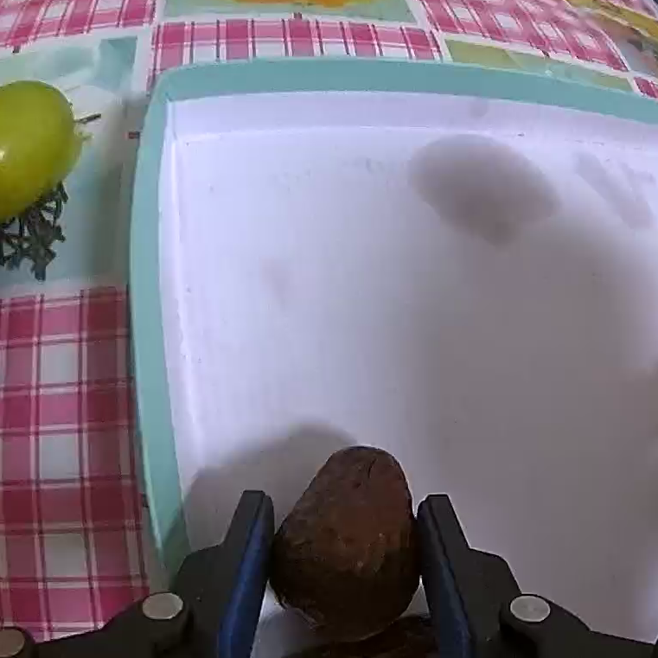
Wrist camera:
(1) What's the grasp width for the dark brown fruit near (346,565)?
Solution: 30 millimeters
